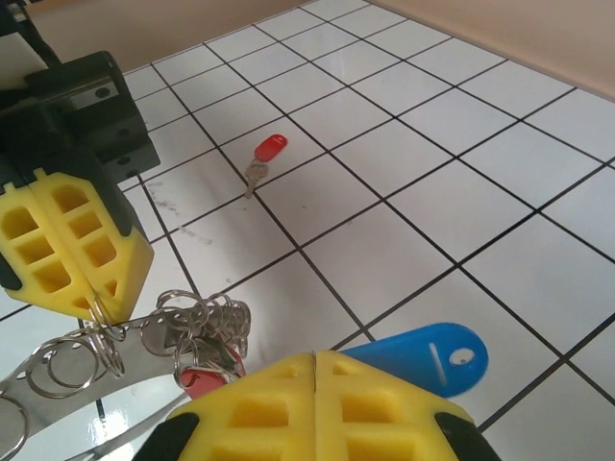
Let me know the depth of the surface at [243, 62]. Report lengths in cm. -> 61.1 centimeters
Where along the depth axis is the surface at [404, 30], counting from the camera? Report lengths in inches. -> 24.0 inches
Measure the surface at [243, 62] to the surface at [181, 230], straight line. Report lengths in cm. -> 35.0 centimeters
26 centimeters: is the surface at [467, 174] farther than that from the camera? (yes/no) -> Yes
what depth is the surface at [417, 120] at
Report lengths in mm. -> 457 millimeters
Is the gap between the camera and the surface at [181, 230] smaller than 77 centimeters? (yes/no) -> Yes
